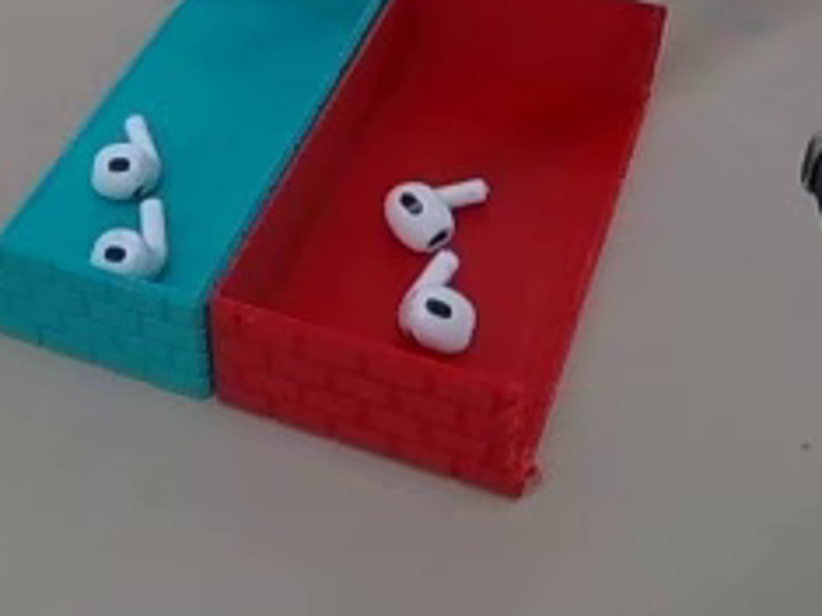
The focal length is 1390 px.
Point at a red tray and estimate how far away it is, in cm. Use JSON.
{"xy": [512, 82], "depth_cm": 38.2}
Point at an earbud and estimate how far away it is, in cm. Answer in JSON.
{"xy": [417, 208], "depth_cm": 34.0}
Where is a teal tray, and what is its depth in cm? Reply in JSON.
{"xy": [239, 68], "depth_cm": 39.2}
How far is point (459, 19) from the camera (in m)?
0.385
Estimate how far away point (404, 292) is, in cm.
32.4
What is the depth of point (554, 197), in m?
0.346
